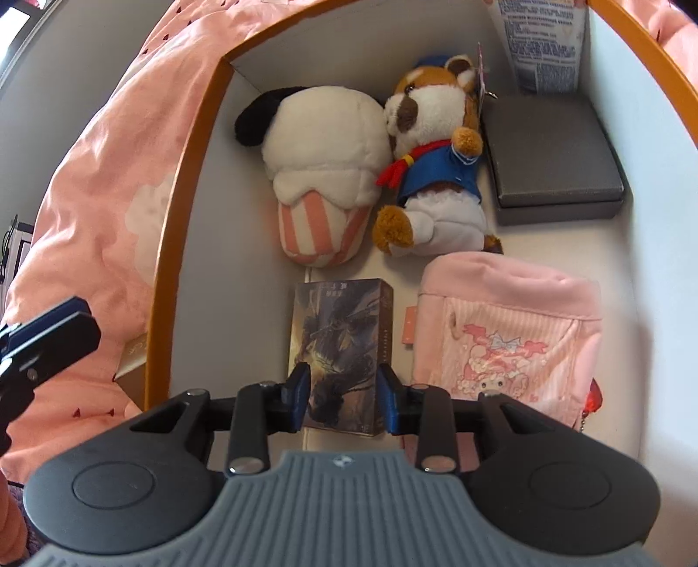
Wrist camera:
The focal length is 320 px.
In the depth comparison of the orange box at pixel <175, 244> and the dark card box at pixel <340, 345>, the closer one is the orange box.
Between point <484, 128> and the grey case at pixel <554, 162>, the one that comes first in depth is the grey case at pixel <554, 162>.
From the look of it, point <136, 288> is 10 inches from the camera.
The pink pouch at pixel <502, 340> is at a depth of 5 inches.
Looking through the camera, the popcorn plush at pixel <325, 175> is about 7 inches away.
